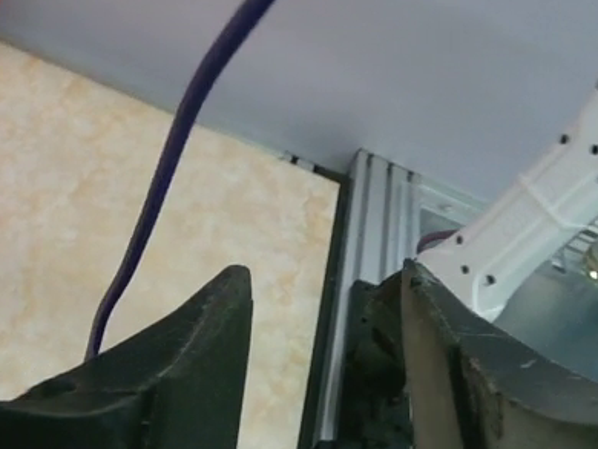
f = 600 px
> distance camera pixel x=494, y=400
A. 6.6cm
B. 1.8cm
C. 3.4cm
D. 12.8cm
A.
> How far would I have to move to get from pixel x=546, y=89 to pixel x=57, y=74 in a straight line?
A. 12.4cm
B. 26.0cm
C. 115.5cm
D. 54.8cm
D.
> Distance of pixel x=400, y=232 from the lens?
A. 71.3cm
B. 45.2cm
A.
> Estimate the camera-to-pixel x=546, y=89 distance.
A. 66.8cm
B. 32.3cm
A.
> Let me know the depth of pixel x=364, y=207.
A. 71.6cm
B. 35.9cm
A.
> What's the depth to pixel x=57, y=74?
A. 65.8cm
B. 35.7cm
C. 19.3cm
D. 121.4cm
A.
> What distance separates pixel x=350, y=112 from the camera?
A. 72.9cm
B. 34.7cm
A.
